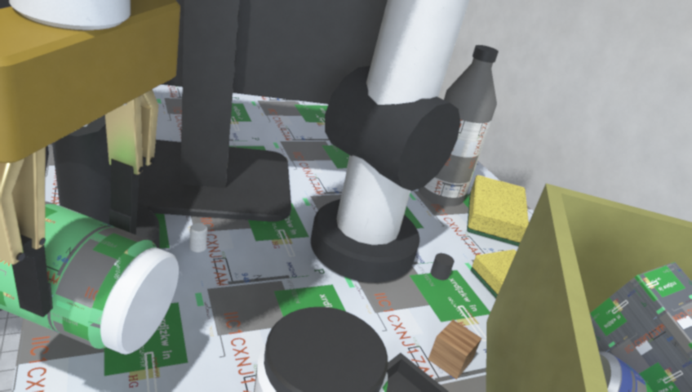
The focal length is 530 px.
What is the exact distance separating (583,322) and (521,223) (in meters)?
0.374

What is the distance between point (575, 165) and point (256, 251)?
27.64 inches

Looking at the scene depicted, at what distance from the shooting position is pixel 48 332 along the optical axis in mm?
452

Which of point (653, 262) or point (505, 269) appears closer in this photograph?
point (653, 262)

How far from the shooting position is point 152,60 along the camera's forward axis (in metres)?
0.316

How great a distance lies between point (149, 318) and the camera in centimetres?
36.9

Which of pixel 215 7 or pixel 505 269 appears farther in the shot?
pixel 505 269

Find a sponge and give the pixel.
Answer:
(497,211)

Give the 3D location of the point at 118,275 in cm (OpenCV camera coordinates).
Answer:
(-14.3, 5.0, 33.7)

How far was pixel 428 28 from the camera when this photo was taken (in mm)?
469

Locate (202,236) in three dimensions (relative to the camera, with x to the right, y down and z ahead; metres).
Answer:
(-0.151, 0.043, 0.564)

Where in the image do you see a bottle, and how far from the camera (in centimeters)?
(472,129), 69.3 centimeters

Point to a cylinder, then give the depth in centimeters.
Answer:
[441, 266], 60.0 centimeters

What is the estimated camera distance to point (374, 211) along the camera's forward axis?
562mm

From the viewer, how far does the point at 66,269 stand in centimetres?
33.3

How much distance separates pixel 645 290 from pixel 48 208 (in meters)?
0.402

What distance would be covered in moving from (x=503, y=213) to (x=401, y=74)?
292 millimetres

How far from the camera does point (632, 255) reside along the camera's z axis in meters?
0.477

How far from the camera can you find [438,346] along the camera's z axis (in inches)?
19.26

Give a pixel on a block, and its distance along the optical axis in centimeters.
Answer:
(454, 349), 47.8 centimeters
